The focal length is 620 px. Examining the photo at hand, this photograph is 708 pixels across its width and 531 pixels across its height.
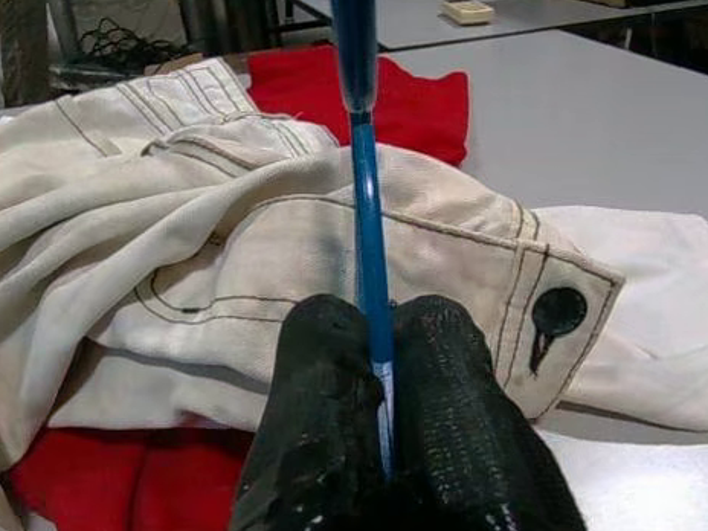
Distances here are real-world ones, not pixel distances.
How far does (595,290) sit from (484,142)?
0.914ft

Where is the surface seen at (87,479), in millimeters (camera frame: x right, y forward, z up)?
(-83, 188, -67)

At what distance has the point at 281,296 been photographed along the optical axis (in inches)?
7.36

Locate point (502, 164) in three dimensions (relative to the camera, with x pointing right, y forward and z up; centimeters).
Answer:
(10.2, 42.8, 6.9)

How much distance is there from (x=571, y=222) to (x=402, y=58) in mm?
406

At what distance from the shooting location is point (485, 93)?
55.8cm

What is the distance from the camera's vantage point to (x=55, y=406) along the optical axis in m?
0.207

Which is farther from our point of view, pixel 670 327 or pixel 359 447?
pixel 670 327

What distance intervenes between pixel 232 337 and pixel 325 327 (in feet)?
0.355

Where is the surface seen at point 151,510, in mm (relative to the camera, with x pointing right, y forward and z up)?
(-61, 182, -74)

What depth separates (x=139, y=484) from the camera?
0.623ft

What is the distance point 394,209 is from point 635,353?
113mm

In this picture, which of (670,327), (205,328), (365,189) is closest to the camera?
(365,189)

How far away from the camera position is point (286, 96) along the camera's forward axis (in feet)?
1.766

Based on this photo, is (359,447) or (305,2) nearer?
(359,447)

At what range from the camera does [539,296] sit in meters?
0.197

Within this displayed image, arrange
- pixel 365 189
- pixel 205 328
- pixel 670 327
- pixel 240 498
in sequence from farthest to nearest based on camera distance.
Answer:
pixel 670 327 → pixel 205 328 → pixel 365 189 → pixel 240 498

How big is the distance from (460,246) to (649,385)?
96 mm

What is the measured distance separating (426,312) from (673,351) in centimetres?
19.6

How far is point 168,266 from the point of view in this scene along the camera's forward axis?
0.201 meters

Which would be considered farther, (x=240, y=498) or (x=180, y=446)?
(x=180, y=446)

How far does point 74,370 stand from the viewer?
0.678ft

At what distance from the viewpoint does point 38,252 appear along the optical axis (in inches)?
8.25
